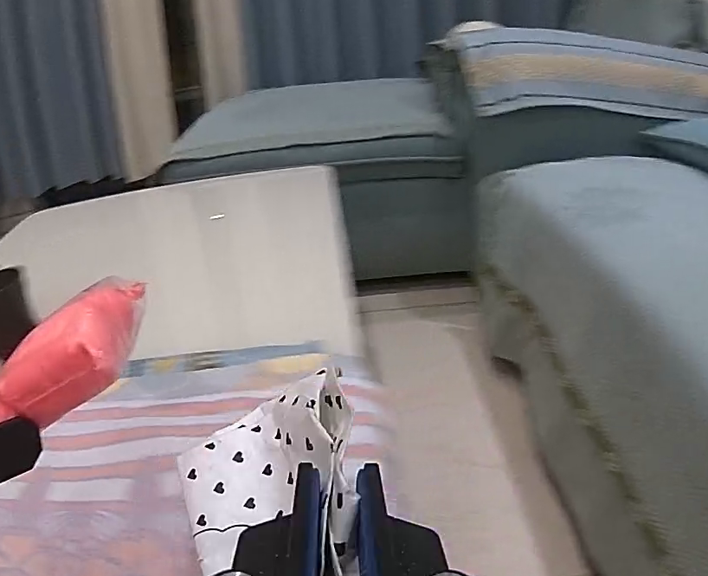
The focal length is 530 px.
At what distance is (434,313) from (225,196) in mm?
587

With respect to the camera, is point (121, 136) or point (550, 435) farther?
point (121, 136)

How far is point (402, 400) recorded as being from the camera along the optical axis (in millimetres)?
1022

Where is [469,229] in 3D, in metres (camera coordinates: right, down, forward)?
(0.281, -0.147, 1.285)

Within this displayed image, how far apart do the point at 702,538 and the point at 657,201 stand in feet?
1.686

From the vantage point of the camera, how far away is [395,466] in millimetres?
369

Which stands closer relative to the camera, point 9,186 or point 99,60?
point 99,60

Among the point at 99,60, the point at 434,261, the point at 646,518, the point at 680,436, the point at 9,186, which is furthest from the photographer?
the point at 9,186

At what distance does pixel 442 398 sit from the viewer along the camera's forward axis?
1.017 metres

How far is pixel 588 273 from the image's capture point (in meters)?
0.640

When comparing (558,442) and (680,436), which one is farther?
(558,442)

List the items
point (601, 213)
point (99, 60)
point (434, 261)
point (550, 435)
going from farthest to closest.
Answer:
1. point (99, 60)
2. point (434, 261)
3. point (550, 435)
4. point (601, 213)

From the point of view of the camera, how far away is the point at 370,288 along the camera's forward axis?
1424 millimetres

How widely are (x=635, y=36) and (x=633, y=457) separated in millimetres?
1496

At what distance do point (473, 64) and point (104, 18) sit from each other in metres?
1.679

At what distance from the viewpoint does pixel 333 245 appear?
2.348ft

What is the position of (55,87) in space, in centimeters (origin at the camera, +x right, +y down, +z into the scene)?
(-126.3, -90.8, 193.5)

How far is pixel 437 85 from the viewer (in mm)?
1327

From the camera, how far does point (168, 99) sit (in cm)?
208.2

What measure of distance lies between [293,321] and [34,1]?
2179 millimetres

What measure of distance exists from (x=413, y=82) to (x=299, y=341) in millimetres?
1506

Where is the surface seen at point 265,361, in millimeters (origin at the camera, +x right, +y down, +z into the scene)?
(-81, 67, 481)

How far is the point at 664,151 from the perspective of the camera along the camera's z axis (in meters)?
0.917
